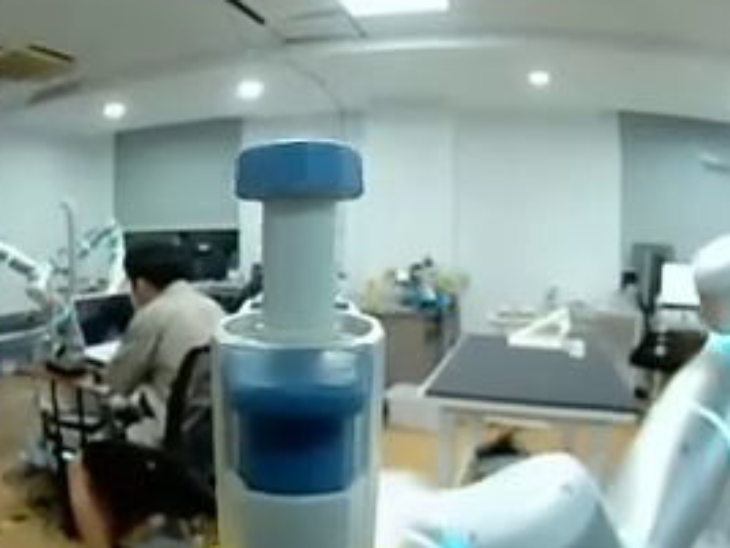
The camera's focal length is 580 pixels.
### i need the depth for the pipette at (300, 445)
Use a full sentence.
Looking through the camera, the pipette at (300, 445) is about 75 millimeters away.

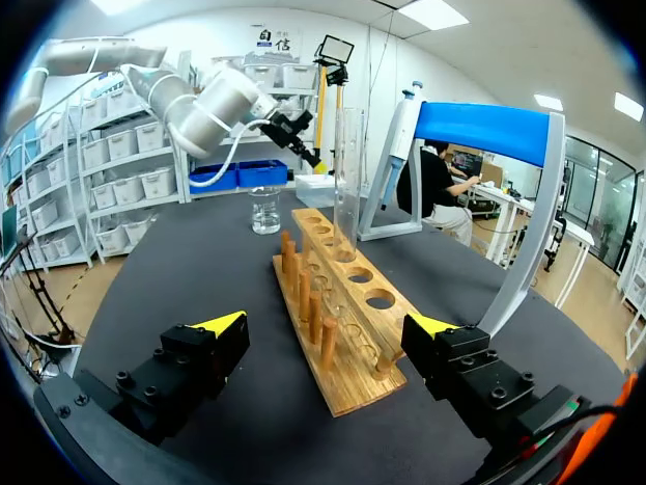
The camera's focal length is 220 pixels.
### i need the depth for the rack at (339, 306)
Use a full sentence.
Looking through the camera, the rack at (339, 306) is about 231 millimeters away.

